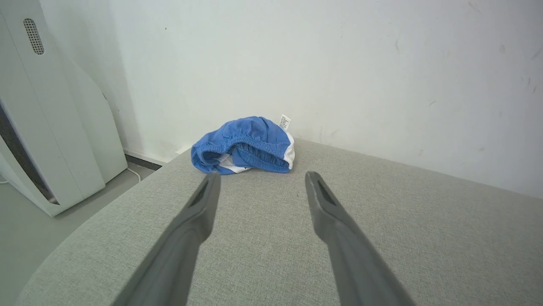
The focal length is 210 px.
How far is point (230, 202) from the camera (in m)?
0.30
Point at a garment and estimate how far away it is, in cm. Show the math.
Pixel: (243, 144)
Opposite edges: (192, 146), (294, 144)
Size in pixels = sqrt((294 - 192)^2 + (146 - 144)^2) = 102 px
Real size ≈ 17.8 cm
Depth = focal length * real size / size in pixels = 210 * 17.8 / 102 = 36.6 cm
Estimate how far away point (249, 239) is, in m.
0.25
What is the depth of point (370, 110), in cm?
55.1
